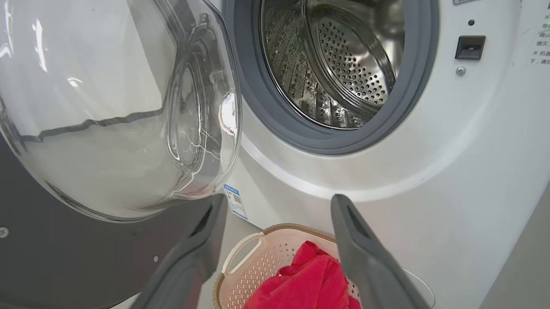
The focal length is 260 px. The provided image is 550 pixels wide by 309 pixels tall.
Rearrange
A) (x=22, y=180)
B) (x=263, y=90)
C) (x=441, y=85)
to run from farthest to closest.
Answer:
(x=263, y=90) → (x=441, y=85) → (x=22, y=180)

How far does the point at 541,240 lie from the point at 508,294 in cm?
19.8

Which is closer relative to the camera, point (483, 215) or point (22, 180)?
point (22, 180)

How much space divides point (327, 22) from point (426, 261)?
2.094 ft

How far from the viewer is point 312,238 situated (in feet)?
1.70

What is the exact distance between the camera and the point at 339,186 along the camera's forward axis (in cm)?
46.0

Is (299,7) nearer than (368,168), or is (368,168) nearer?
(368,168)

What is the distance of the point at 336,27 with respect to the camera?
73.4 cm

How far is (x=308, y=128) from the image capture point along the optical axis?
50.4 centimetres

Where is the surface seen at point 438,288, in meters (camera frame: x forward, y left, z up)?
(0.391, -0.258, -0.211)

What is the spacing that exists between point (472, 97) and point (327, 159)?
22.1 centimetres

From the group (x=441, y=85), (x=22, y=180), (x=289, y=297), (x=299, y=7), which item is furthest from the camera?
(x=299, y=7)

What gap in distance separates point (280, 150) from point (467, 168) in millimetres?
308

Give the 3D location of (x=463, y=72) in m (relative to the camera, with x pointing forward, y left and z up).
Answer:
(0.273, -0.191, 0.083)

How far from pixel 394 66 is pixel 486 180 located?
46.1cm

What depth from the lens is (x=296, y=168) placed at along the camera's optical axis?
512 mm

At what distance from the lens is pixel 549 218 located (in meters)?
0.63

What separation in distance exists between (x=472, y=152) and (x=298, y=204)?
316 millimetres

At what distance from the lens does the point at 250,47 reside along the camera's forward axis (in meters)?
0.51

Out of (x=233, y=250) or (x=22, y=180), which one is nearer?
(x=22, y=180)

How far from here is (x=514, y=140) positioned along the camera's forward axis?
253mm

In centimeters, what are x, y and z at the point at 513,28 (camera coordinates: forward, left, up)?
(22.6, -20.2, 10.8)

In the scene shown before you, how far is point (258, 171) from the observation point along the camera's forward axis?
573 mm
